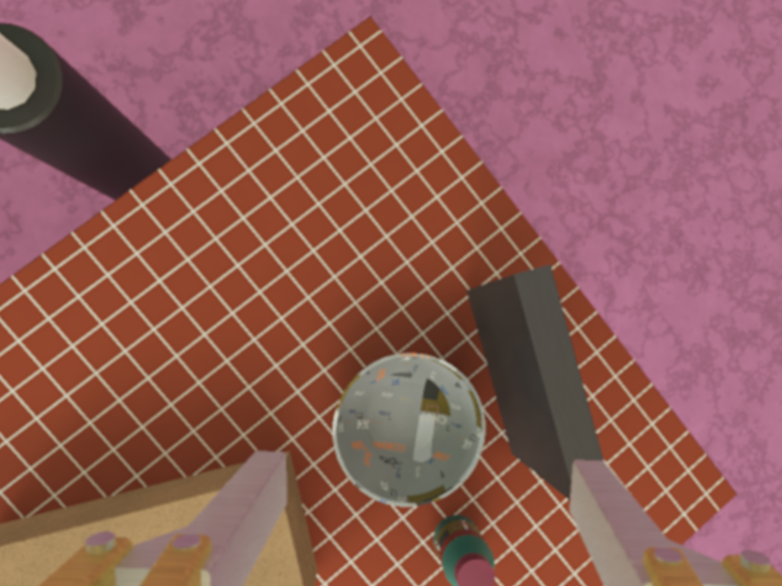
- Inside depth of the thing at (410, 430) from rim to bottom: 6.3 cm
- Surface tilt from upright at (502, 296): 0°
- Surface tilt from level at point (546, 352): 0°
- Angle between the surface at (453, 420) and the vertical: 39°
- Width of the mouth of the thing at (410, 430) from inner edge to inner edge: 11.8 cm
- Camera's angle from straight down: 5°
